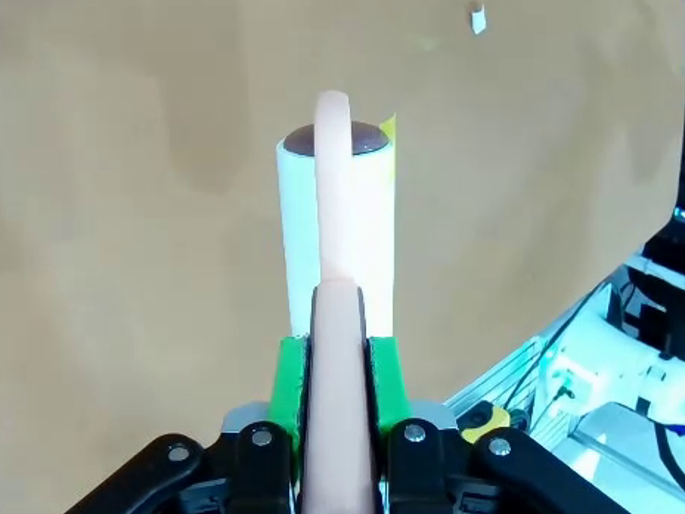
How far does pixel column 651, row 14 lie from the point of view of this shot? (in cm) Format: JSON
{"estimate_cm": 59.4}
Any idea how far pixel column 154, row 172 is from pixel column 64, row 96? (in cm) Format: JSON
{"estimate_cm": 7.1}
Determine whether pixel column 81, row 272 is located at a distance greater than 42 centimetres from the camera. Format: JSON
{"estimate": false}
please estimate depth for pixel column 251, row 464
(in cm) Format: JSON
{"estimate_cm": 9.9}
